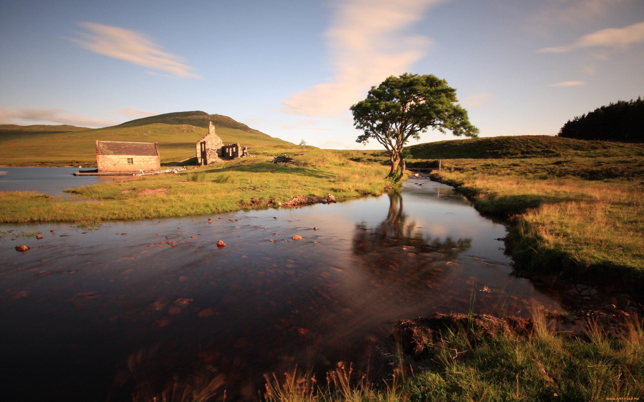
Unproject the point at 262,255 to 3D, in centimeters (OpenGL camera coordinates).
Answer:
(-220, -201, -975)

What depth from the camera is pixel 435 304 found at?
21.2 feet

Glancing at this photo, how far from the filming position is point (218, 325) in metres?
5.72

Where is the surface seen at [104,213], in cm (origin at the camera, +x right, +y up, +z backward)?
(-1187, -71, -1445)

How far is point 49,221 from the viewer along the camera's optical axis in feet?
44.7

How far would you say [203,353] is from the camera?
4863 millimetres

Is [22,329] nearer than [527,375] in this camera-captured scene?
No

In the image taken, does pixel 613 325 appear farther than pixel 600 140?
No

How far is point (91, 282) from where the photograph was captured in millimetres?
7535

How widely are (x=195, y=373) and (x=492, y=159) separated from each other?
67.9 metres

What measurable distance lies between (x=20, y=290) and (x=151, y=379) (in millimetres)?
5785

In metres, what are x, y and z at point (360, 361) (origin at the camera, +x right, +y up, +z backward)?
(0.67, -2.82, -4.64)

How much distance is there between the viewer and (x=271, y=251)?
10195 mm

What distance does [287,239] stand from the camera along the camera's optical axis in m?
11.7

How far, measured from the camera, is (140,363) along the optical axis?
15.3 feet

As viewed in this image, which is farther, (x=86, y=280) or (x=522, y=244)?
(x=522, y=244)

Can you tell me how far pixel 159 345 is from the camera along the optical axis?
16.8ft

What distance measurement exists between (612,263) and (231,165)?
43.9 meters

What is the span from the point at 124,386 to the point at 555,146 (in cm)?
8642

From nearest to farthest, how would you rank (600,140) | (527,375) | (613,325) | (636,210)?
1. (527,375)
2. (613,325)
3. (636,210)
4. (600,140)

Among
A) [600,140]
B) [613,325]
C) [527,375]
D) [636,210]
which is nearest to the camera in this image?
[527,375]

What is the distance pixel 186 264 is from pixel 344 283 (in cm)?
529

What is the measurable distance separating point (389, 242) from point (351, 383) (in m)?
7.91
